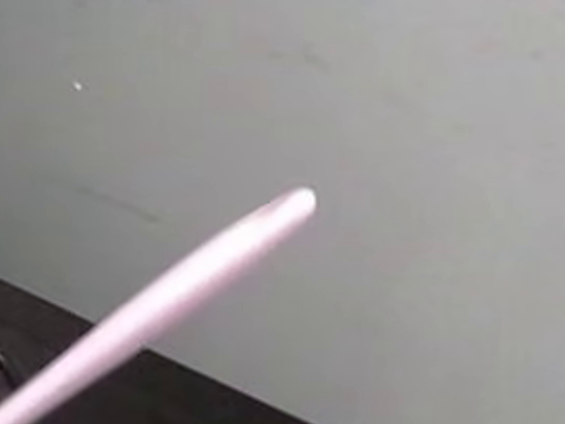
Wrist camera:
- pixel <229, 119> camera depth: 28.3 inches.
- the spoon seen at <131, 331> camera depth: 7.2 inches.
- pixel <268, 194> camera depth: 28.7 inches.
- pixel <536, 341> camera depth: 28.0 inches.
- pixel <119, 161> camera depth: 29.6 inches.
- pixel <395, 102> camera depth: 27.0 inches.
